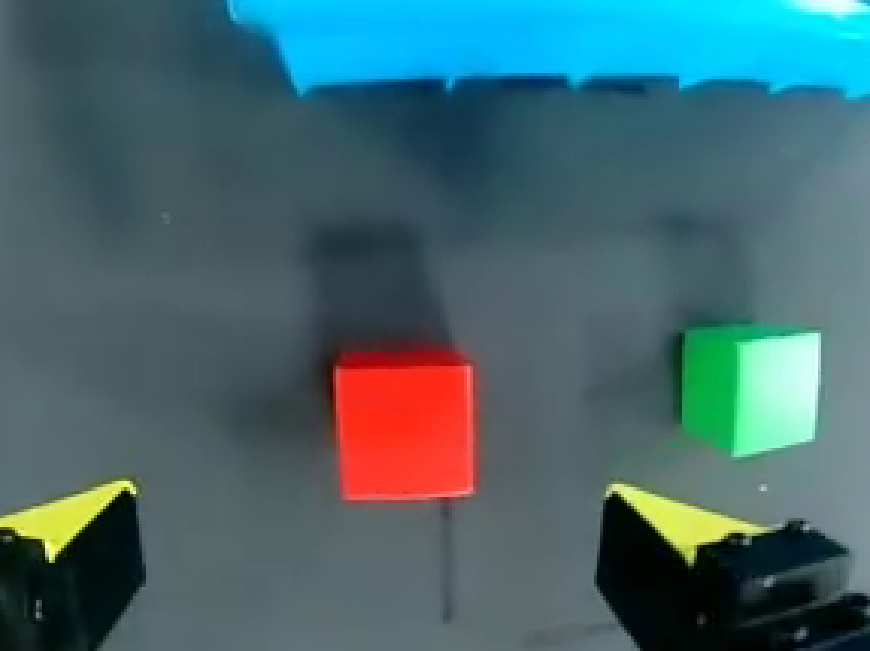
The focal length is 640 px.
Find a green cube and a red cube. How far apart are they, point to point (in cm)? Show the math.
Green cube: at (747, 370), depth ≈ 13.2 cm
Red cube: at (404, 401), depth ≈ 13.2 cm
Gap in the image plane ≈ 8.3 cm
Depth gap = 13.2 - 13.2 = 0.0 cm
Distance = sqrt(gap in the image plane^2 + depth gap^2) = sqrt(8.3^2 + 0.0^2) = 8.3 cm
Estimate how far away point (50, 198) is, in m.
0.158
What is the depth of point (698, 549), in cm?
6.7
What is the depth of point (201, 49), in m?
0.159
